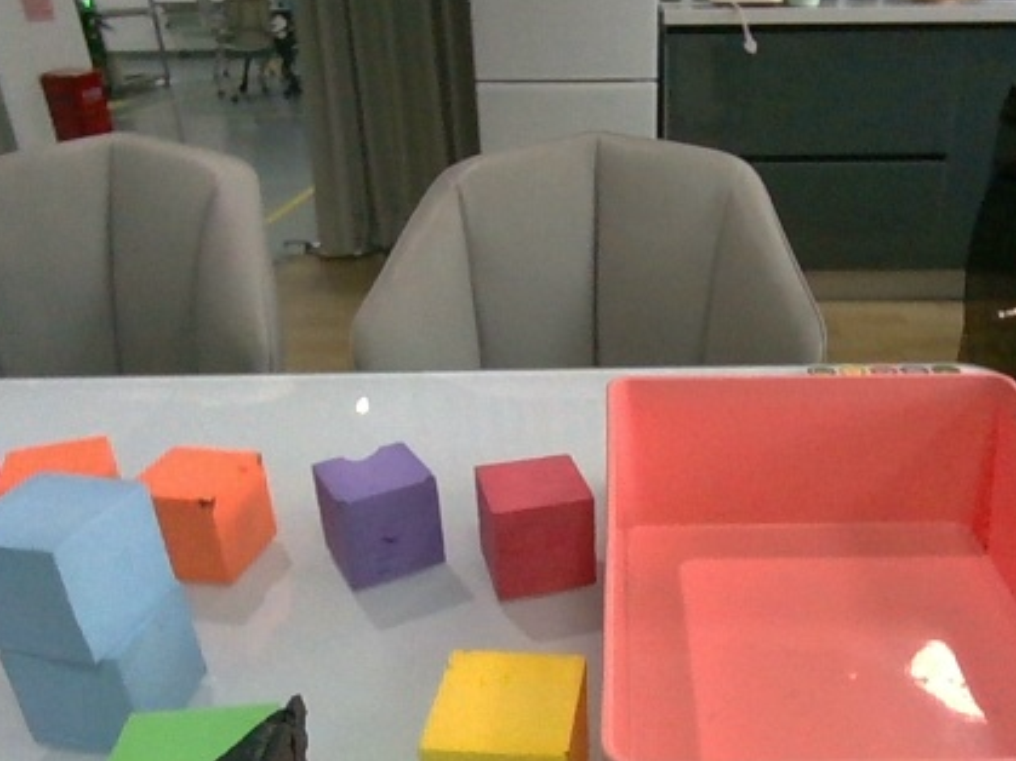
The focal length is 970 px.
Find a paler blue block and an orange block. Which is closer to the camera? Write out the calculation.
Paler blue block: at (78, 706), depth ≈ 44.9 cm
Orange block: at (212, 493), depth ≈ 56.4 cm
Compare the depths: 44.9 < 56.4
Answer: paler blue block
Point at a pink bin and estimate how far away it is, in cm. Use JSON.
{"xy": [886, 602], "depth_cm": 55.6}
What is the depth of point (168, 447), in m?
0.765
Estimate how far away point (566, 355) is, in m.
1.078
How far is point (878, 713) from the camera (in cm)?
47.8
